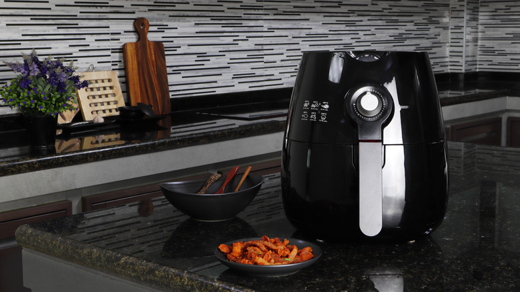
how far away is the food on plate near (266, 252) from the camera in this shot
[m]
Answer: 1.52
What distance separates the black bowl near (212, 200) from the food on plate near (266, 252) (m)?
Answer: 0.29
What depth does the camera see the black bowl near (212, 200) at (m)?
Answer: 1.78
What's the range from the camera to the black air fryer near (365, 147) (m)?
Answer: 1.59
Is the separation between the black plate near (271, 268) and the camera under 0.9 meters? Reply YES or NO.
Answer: NO
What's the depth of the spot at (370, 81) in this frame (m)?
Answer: 1.62
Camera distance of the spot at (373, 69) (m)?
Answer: 1.62
